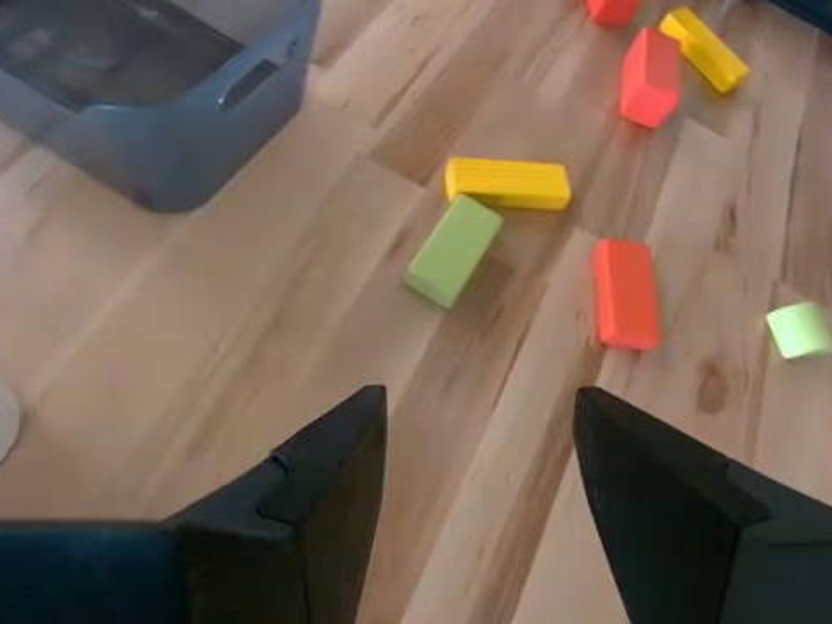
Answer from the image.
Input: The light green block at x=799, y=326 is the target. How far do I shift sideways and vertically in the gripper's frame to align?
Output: right 0.20 m, then down 0.06 m
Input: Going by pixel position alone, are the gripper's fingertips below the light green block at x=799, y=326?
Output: yes
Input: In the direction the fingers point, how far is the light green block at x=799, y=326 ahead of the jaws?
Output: 0.21 m
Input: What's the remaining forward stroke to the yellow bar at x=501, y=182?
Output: 0.23 m
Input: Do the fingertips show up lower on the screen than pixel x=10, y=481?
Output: no
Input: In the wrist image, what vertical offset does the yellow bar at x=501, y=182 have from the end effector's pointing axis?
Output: up 0.02 m
